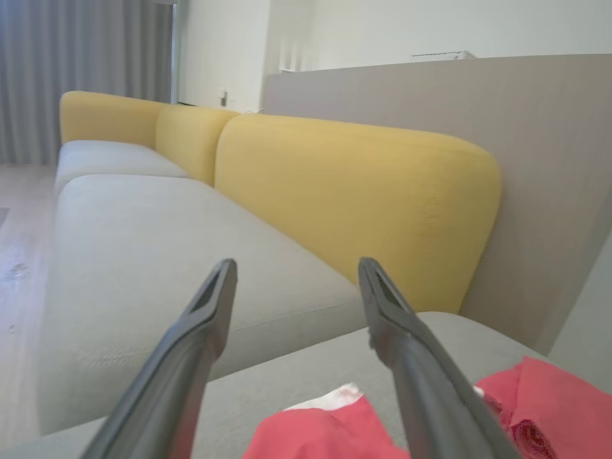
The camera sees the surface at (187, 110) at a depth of 181 centimeters.
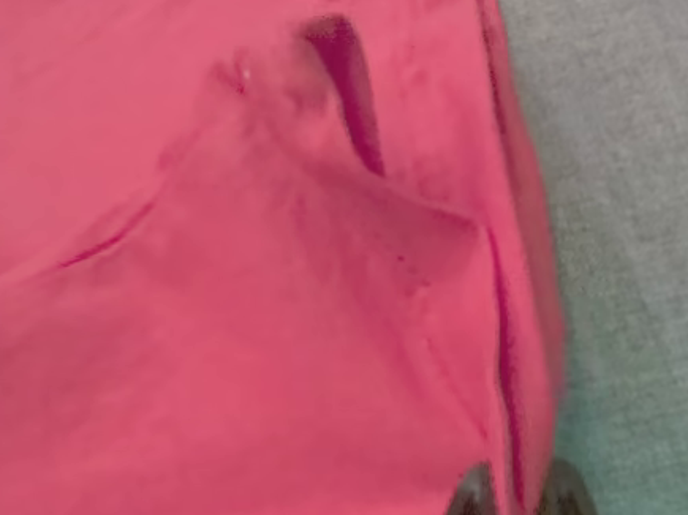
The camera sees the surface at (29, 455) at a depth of 14 centimeters.
